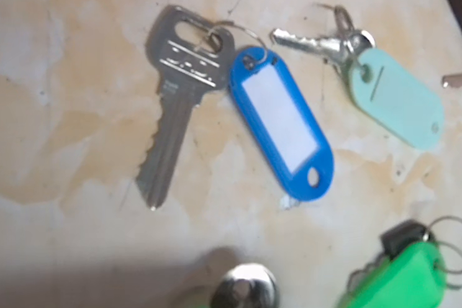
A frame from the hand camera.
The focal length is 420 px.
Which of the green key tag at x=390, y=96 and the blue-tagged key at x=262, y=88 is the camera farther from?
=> the green key tag
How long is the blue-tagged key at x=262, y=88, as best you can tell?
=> about 0.049 m
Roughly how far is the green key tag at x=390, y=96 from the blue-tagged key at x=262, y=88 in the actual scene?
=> about 0.058 m
